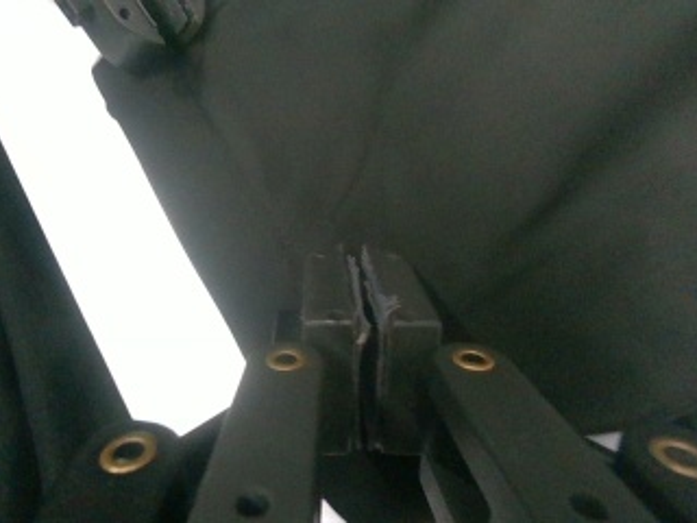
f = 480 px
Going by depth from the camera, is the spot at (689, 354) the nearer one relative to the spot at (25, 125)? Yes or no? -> Yes
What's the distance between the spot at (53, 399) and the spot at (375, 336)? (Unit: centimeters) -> Best guess: 11.8cm.
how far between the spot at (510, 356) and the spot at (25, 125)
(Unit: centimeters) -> 18.0cm
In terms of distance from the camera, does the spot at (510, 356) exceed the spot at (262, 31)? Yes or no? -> No
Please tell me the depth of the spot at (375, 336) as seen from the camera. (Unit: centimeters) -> About 8.4cm from the camera.
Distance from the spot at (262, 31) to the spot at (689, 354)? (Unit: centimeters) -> It comes to 15.3cm.
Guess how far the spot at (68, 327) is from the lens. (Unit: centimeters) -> 14.7cm from the camera.
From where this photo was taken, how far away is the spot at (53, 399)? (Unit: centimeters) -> It's roughly 14.2cm from the lens.
